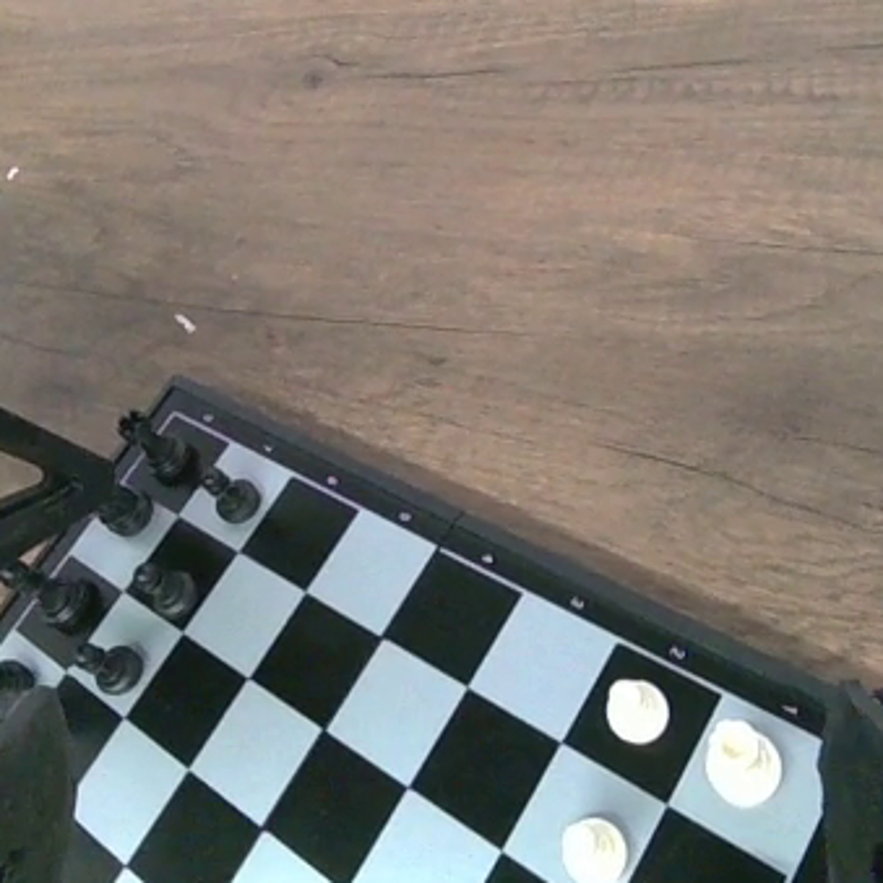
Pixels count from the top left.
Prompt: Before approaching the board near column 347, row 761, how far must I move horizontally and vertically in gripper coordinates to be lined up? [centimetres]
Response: The in-plane displacement from the gripper axis to the board near column 347, row 761 amounts to 2.6 cm to the left and 15.0 cm down.

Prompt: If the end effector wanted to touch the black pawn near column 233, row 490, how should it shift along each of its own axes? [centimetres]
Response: The TCP reaches the black pawn near column 233, row 490 after a tool-frame translation of 7.1 cm to the left, 10.8 cm down and 22.7 cm forward.

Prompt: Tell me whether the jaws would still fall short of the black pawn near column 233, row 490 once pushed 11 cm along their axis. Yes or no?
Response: yes

